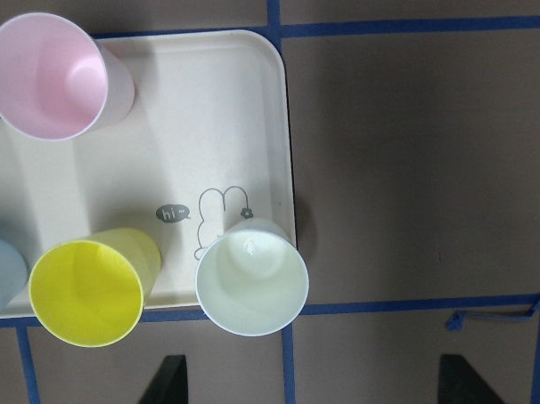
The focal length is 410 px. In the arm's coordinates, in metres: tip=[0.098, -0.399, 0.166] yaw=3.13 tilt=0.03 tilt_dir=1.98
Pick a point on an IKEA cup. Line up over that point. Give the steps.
IKEA cup: at (251, 275)
Spot straight below the gripper: (301, 273)
Error right in the picture ≈ -0.041 m
Error up in the picture ≈ -0.023 m
Picture right, in the arm's axes = (cos(yaw), sin(yaw)) = (cos(3.13), sin(3.13)) = (-1.000, 0.012)
Picture up, in the arm's axes = (-sin(yaw), cos(yaw)) = (-0.012, -1.000)
Move = error right × picture right + error up × picture up = -0.041 × (-1.000, 0.012) + (-0.023) × (-0.012, -1.000) = (0.041, 0.023) m
Goal = tip + move = (0.098, -0.399) + (0.041, 0.023) = (0.139, -0.376) m
Length of the move = √(0.041² + 0.023²) = 0.047 m
Lined up before the move (within 0.02 m)? 0.047 ≥ 0.02, so no
